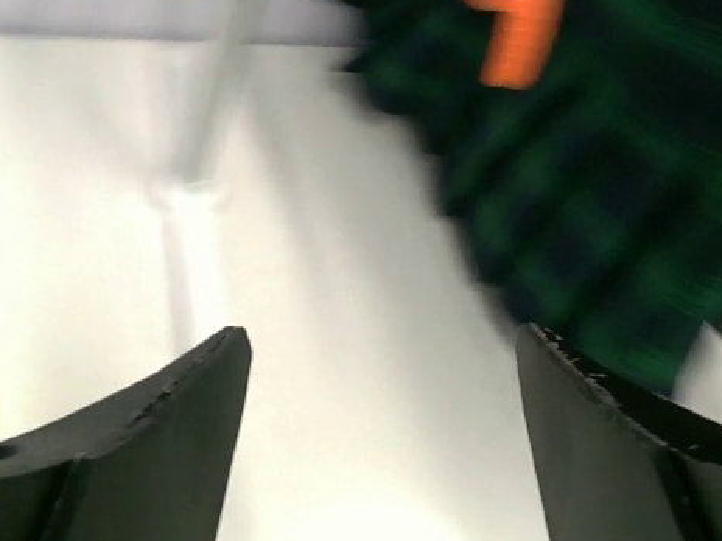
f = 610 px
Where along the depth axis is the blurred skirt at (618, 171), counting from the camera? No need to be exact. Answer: 18 in.
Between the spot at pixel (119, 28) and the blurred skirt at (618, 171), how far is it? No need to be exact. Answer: 22 in.
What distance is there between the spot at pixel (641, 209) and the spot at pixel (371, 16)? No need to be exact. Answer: 17 in.
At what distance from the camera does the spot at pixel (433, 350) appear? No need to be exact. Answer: 23 in.
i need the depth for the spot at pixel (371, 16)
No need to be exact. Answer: 29 in.
